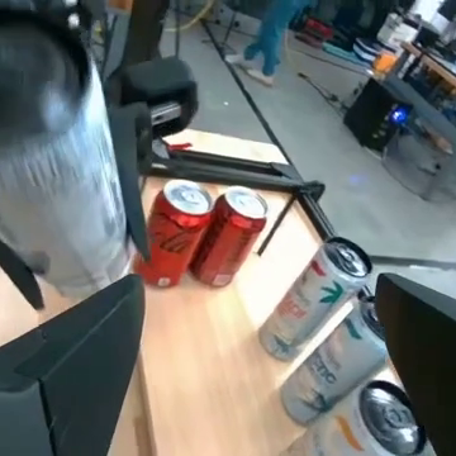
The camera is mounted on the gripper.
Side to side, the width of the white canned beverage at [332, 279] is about 5.0 centimetres.
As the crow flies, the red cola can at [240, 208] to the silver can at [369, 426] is 25.3 centimetres.
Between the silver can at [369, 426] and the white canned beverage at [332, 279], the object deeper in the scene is the white canned beverage.
